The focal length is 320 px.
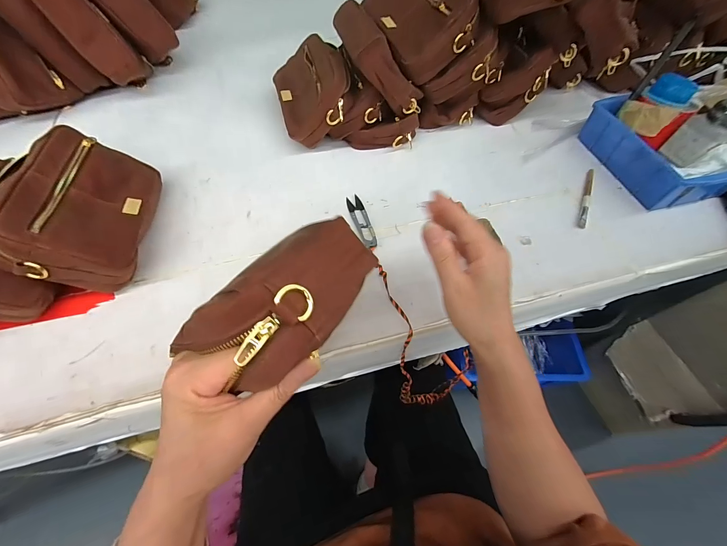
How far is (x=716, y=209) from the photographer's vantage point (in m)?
0.462

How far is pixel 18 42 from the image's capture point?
1.712ft

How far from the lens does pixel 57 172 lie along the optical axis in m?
0.361

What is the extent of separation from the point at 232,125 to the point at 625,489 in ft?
4.944

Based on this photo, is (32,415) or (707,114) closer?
(32,415)

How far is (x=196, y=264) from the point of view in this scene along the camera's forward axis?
0.414m

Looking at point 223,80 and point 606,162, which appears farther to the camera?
point 223,80

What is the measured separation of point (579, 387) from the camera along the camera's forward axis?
1012 mm

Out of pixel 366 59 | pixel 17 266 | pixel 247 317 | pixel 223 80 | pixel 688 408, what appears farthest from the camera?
pixel 688 408

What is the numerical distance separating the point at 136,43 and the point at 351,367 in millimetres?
705

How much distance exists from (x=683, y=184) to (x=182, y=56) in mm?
946

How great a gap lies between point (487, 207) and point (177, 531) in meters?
0.483

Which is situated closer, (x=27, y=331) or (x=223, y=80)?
(x=27, y=331)

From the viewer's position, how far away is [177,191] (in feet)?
1.593

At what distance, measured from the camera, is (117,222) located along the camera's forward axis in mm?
373

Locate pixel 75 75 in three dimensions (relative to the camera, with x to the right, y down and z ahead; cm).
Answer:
(-52.3, -36.0, 57.8)

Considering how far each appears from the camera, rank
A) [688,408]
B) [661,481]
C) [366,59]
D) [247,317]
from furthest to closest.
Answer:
[661,481], [688,408], [366,59], [247,317]

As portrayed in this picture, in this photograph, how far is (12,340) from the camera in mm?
364

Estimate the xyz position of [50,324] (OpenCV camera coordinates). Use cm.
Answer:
(-36.4, 6.0, 37.1)

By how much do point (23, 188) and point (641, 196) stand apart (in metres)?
0.779

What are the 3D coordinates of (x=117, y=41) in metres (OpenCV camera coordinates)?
(-0.414, -0.388, 0.534)

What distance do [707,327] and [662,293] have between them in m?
0.108

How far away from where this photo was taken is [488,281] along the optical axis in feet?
0.825
